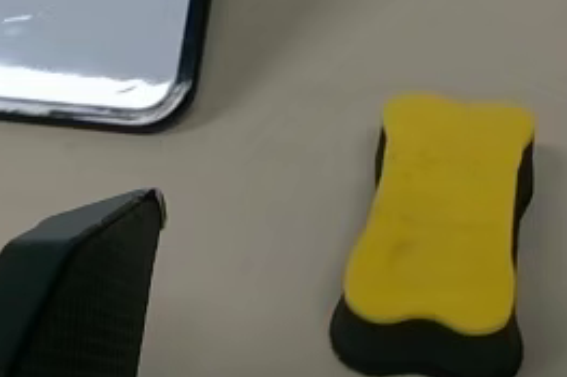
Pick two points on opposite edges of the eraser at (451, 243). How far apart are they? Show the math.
Physical size ≈ 3.0 cm
Endpoints: (360, 232), (517, 251)
Size in the image = √((517 − 360)² + (251 − 232)²) = 158 px
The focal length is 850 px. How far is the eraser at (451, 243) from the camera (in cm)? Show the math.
Depth = focal length × physical size / size in the image = 850 × 3.0 / 158 = 16.1 cm
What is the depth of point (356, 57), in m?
0.237
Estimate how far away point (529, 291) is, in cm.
17.9
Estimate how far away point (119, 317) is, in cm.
8.9
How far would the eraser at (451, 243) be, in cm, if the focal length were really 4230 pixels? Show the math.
Depth = focal length × physical size / size in the image = 4230 × 3.0 / 158 = 80.3 cm
